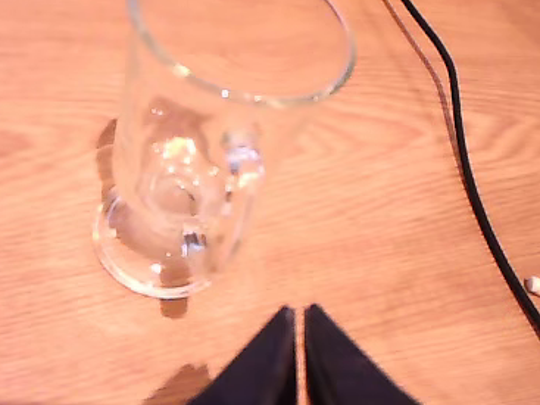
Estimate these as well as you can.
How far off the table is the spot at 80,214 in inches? ~0.0 inches.
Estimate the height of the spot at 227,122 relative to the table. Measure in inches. ~4.2 inches.
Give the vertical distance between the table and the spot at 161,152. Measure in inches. ~3.2 inches.
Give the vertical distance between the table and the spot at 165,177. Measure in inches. ~2.8 inches.
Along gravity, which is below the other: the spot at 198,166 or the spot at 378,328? The spot at 378,328.
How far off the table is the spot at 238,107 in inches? ~4.5 inches.
